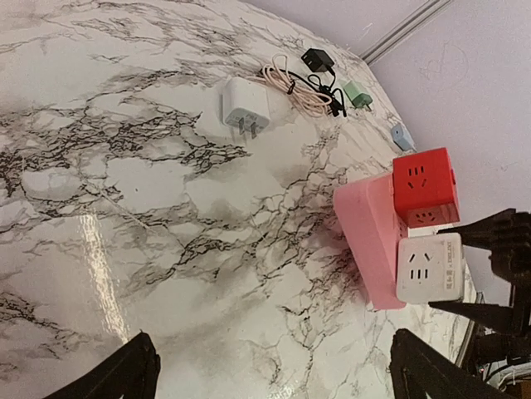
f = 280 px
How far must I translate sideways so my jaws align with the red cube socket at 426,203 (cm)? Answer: right: 13.7
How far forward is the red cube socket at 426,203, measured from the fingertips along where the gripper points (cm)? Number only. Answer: 14.1
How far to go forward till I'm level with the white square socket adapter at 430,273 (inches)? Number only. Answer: 3.7
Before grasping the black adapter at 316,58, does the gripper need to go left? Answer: no
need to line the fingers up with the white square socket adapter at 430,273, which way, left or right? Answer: right
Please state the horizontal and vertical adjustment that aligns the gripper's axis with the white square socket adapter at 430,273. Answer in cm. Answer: right: 12.8, then down: 4.6
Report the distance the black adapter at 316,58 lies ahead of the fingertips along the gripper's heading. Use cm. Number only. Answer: 40.1
